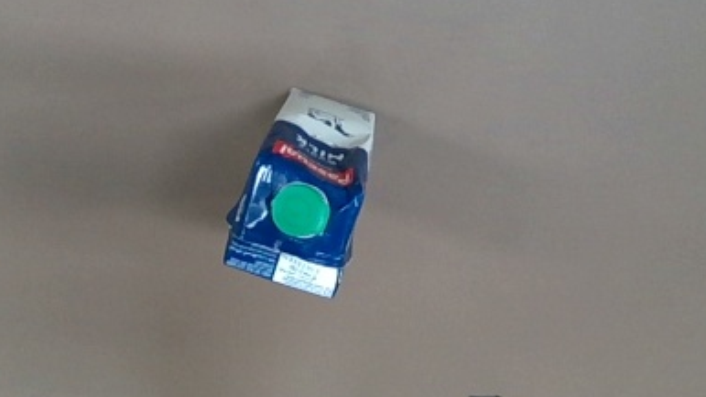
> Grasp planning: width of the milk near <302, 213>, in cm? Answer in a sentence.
A grasp on the milk near <302, 213> requires a jaw opening of about 7.0 cm.
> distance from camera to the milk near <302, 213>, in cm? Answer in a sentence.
Along the camera's viewing axis, the milk near <302, 213> is 41.8 cm out.
